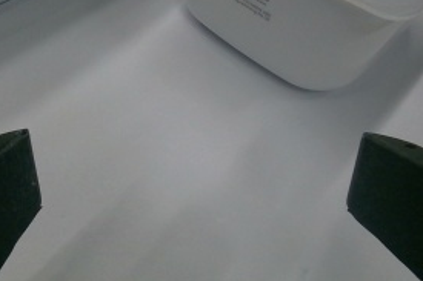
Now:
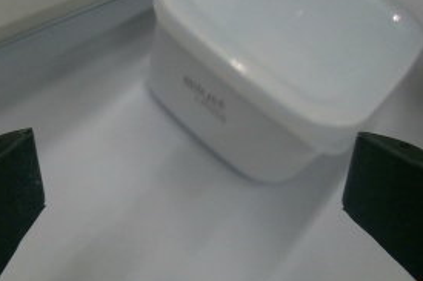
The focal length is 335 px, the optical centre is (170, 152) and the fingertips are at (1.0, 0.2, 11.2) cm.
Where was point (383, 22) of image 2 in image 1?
out of view
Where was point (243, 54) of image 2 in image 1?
out of view
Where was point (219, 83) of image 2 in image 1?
out of view
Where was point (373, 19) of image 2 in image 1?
out of view
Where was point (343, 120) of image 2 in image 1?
out of view
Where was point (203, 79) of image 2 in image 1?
out of view
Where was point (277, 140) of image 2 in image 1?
[334, 26]
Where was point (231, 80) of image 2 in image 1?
out of view
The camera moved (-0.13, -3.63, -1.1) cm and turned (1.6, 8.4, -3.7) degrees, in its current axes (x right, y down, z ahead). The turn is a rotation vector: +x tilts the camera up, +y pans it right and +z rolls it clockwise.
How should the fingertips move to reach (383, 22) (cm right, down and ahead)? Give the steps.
Same point in image 1: out of view, so can't triangulate
Estimated depth ≈ 17.1 cm
Right of the camera = (x − centre x) × depth / focal length = (383 − 170) × 17.1 / 335 = 10.9 cm
Down from the camera = (y − centre y) × depth / focal length = (22 − 152) × 17.1 / 335 = -6.6 cm
Offset = (right, down, depth) − fingertips = (10.9, -6.6, 17.1) − (1.0, 0.2, 11.2) = (9.9, -6.8, 5.9) cm
Between the fingers? no
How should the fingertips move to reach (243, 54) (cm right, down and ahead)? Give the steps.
Same point in image 1: out of view, so can't triangulate
Estimated depth ≈ 13.6 cm
Right of the camera = (x − centre x) × depth / focal length = (243 − 170) × 13.6 / 335 = 3.0 cm
Down from the camera = (y − centre y) × depth / focal length = (54 − 152) × 13.6 / 335 = -4.0 cm
Offset = (right, down, depth) − fingertips = (3.0, -4.0, 13.6) − (1.0, 0.2, 11.2) = (2.0, -4.2, 2.4) cm
Between the fingers? no
